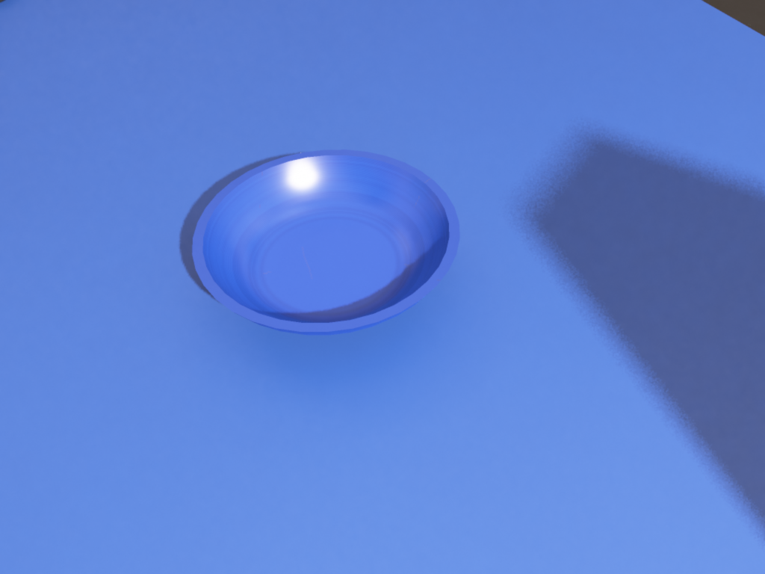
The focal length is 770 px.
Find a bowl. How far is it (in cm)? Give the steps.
Location: (326, 241)
Edges: (193, 242), (458, 242)
Size in the image = 458 - 193 = 265 px
Real size ≈ 7.6 cm
Depth = focal length * real size / size in the image = 770 * 7.6 / 265 = 22.1 cm
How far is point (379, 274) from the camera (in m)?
0.23
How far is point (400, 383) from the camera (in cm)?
20.6
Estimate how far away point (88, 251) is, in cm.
24.6
